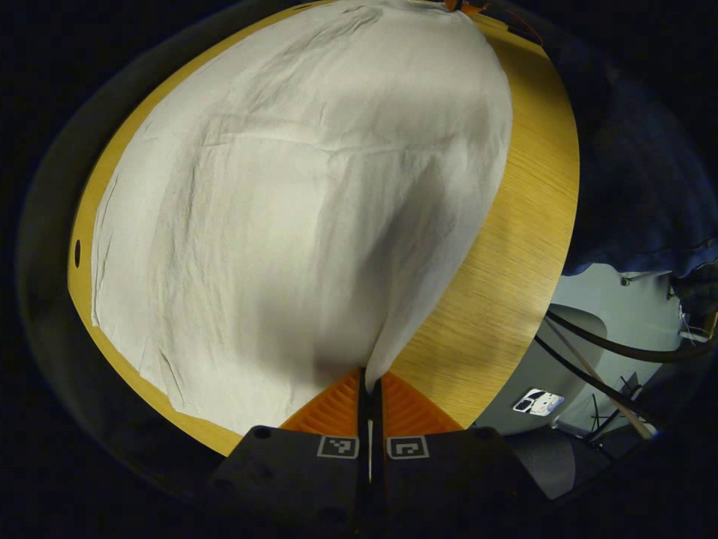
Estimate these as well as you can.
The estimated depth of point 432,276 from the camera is 12.1 cm.
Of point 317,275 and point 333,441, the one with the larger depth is point 317,275.
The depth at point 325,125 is 11.5 cm.
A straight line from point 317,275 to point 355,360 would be 6.2 cm long.
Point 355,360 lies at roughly 13.3 cm from the camera.
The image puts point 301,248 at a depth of 12.7 cm.
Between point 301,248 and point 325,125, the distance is 8.3 cm.
